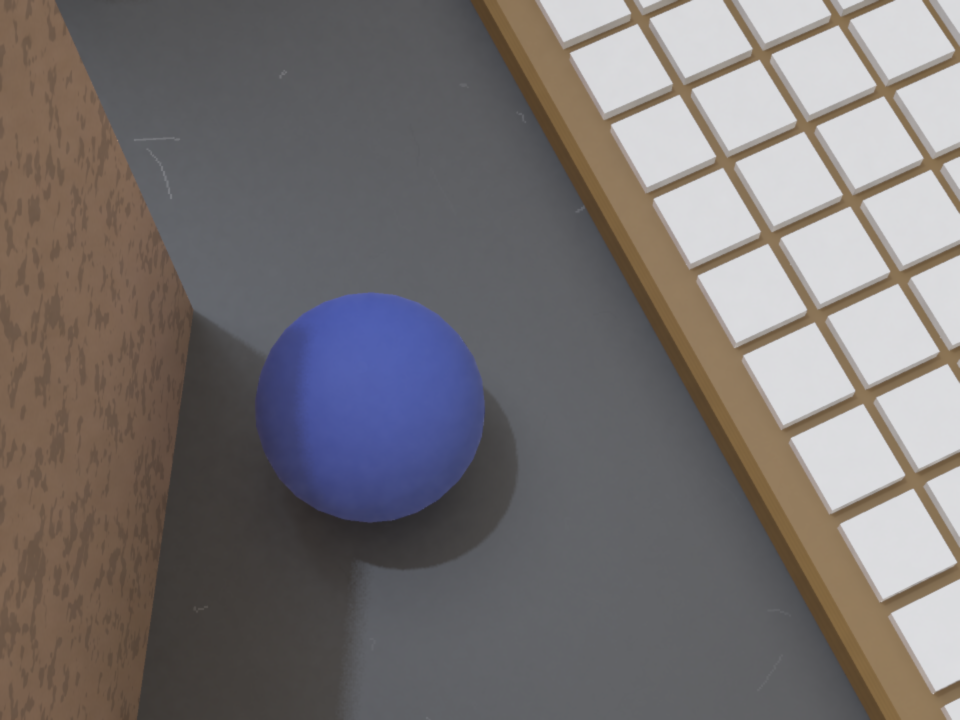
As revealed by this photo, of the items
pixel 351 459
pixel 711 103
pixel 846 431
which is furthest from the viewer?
pixel 711 103

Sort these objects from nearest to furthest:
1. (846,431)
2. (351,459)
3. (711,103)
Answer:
(351,459) → (846,431) → (711,103)

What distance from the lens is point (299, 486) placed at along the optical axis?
0.318m

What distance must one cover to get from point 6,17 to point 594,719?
0.175 metres

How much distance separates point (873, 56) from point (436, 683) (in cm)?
15.9

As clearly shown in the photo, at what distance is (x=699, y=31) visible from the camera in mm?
363

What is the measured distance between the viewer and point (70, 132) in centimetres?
26.2

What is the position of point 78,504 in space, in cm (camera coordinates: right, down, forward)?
(-6.5, 2.4, 27.9)

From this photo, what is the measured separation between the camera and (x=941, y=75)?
359mm

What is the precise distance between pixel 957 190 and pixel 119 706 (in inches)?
7.66

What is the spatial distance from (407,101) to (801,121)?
8.6 cm

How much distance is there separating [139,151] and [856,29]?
156 mm

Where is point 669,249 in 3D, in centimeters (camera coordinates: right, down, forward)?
(3.9, -2.2, 34.9)

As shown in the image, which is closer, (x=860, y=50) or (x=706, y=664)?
(x=706, y=664)

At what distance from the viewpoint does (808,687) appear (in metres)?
0.331

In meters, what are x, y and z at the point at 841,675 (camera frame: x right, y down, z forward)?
(0.070, 0.061, 0.331)

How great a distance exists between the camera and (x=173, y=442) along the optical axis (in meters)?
0.349

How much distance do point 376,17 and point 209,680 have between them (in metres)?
0.152

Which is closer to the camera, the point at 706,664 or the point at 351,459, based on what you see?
the point at 351,459

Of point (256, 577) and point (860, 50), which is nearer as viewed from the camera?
point (256, 577)

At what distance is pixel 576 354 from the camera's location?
0.356m

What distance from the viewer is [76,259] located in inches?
10.61

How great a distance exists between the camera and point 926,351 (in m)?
0.337
